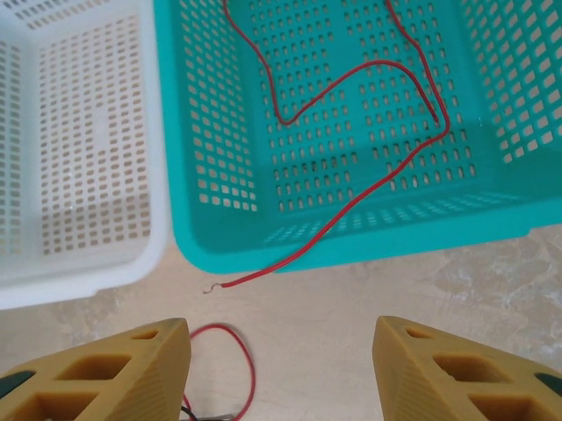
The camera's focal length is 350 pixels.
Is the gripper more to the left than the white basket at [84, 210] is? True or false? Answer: False
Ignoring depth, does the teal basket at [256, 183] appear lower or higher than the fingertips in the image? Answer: The teal basket at [256, 183] is higher in the image.
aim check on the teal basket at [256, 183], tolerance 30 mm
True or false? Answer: False
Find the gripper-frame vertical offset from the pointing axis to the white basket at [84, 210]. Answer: It's 3.7 in down in the gripper's frame.
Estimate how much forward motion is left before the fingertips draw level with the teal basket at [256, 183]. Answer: That'd be 8.9 in.
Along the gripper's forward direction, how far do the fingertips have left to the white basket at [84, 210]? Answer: 10.0 in from the fingertips.
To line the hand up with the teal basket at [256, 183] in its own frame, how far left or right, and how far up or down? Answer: Move 0.9 in left and 2.0 in down.
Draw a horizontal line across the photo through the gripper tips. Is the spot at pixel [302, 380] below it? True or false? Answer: True.
